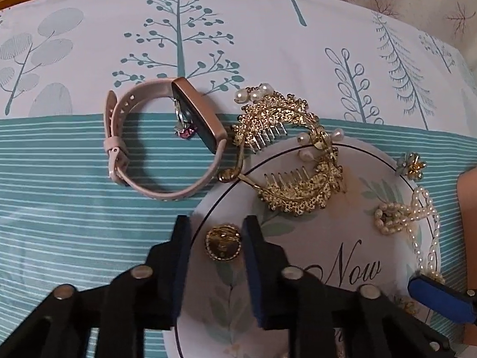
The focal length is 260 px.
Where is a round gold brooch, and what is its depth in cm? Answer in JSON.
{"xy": [222, 244], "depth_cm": 12.9}
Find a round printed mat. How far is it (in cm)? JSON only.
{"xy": [360, 210], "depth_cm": 14.2}
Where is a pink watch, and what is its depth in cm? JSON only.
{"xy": [168, 138], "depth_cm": 14.6}
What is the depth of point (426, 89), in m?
0.188
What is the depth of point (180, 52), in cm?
16.6
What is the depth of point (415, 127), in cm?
17.0
